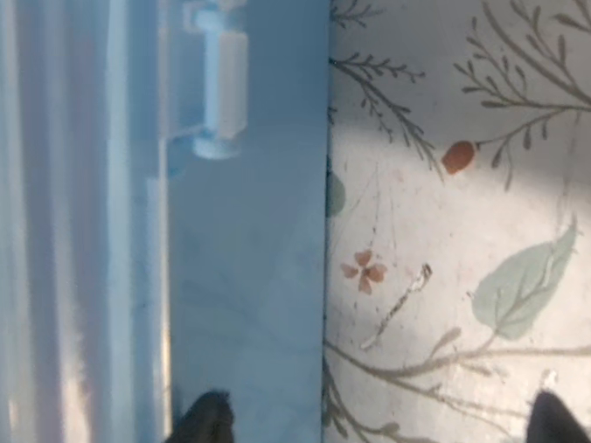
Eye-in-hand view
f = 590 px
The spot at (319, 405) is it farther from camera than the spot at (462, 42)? Yes
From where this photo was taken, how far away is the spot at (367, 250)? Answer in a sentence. The range from the camera to the spot at (367, 250) is 5.9 inches.
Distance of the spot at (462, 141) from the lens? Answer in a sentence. In camera coordinates, the spot at (462, 141) has a depth of 5.2 inches.
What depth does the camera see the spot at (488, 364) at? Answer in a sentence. Measured from the camera, the spot at (488, 364) is 5.7 inches away.
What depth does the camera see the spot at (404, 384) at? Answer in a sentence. The distance from the camera to the spot at (404, 384) is 6.2 inches.
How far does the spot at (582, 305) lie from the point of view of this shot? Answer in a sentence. In camera coordinates, the spot at (582, 305) has a depth of 5.1 inches.
